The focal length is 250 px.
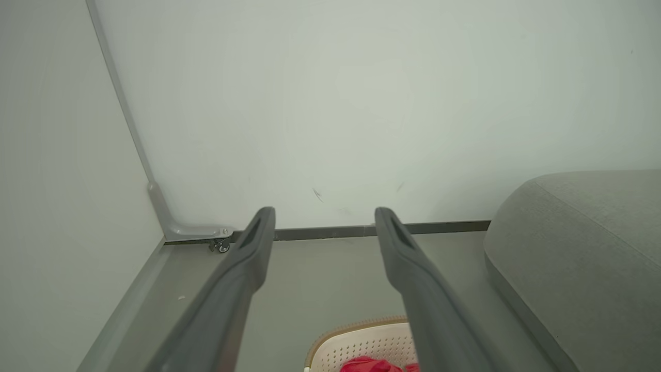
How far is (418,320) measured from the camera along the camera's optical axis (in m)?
0.065

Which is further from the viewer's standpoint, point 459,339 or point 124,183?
point 124,183

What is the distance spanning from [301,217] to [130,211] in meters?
0.479

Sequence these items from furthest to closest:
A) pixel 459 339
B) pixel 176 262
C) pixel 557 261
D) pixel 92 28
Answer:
1. pixel 176 262
2. pixel 92 28
3. pixel 557 261
4. pixel 459 339

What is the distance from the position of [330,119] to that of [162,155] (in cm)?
50.0

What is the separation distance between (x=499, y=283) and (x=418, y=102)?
0.529m

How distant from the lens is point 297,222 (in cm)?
85.8

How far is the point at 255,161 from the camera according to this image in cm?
74.2

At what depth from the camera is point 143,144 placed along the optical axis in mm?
694

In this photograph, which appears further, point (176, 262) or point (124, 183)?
point (176, 262)

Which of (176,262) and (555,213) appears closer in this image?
(555,213)

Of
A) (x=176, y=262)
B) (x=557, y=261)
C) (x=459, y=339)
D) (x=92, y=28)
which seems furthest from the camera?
(x=176, y=262)

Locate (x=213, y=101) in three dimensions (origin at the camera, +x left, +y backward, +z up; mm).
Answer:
(313, -653, 263)

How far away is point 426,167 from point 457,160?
100mm

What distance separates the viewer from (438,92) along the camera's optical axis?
26.39 inches

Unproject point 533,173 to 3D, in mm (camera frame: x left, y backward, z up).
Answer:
(-681, -812, 87)

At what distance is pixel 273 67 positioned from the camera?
2.047 feet

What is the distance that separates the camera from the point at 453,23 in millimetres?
588

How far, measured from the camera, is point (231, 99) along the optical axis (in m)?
0.654

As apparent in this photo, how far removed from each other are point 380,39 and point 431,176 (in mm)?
431

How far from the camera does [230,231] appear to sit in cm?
81.5

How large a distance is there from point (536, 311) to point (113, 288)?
3.076 feet

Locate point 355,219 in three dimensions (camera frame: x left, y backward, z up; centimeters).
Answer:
(-8.7, -86.7, -6.9)
